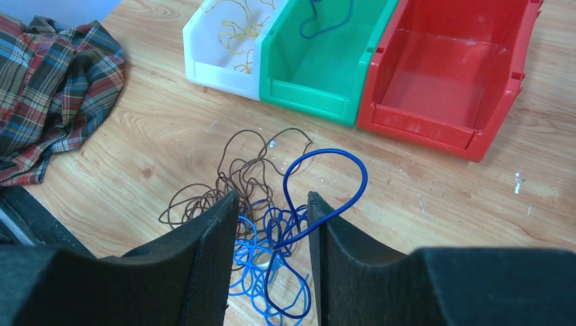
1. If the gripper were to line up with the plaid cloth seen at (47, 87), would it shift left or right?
Left for the plaid cloth seen at (47, 87).
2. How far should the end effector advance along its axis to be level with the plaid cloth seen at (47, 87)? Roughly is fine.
Roughly 10 in ahead of the tips.
